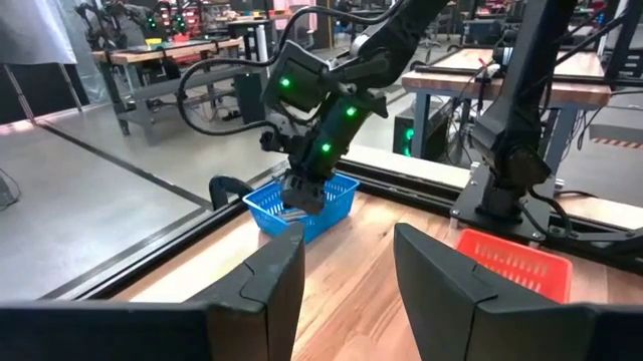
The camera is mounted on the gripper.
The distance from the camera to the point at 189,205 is 2.24m.
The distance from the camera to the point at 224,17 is 3.95m.
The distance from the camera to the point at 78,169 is 2.82m.
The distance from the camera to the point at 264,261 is 0.07m.
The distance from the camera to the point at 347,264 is 0.44m.
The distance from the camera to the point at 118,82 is 3.26m.
